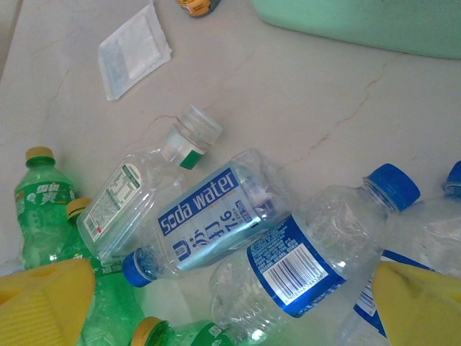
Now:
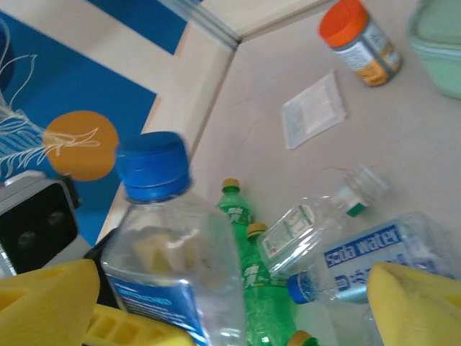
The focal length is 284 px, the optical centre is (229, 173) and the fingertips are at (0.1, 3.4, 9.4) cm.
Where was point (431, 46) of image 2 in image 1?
out of view
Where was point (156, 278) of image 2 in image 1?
out of view
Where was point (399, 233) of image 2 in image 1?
[234, 176]
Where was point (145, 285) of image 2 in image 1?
out of view
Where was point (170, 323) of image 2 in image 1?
out of view
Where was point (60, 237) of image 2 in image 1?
out of view
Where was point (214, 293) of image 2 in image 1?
out of view
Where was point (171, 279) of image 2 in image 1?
out of view
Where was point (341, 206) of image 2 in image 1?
[173, 158]
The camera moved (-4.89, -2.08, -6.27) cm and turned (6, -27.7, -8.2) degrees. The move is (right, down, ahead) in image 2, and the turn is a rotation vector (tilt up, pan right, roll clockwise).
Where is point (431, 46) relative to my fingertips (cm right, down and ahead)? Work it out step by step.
In image 1: out of view, so can't triangulate
Depth ≈ 23.6 cm
Right of the camera ≈ 17.0 cm
Down from the camera ≈ -10.6 cm
From the fingertips = (right, down, depth) - fingertips = (17.0, -10.6, 23.6) - (0.1, 3.4, 9.4) = (16.9, -14.0, 14.2) cm
Between the fingers? no
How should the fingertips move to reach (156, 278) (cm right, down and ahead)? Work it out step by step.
In image 1: out of view, so can't triangulate
Depth ≈ 11.4 cm
Right of the camera = (x - centre x) · depth / focal length = (156 - 229) · 11.4 / 284 = -2.9 cm
Down from the camera = (y - centre y) · depth / focal length = (278 - 173) · 11.4 / 284 = 4.2 cm
From the fingertips = (right, down, depth) - fingertips = (-2.9, 4.2, 11.4) - (0.1, 3.4, 9.4) = (-3.0, 0.8, 2.0) cm
Between the fingers? maybe
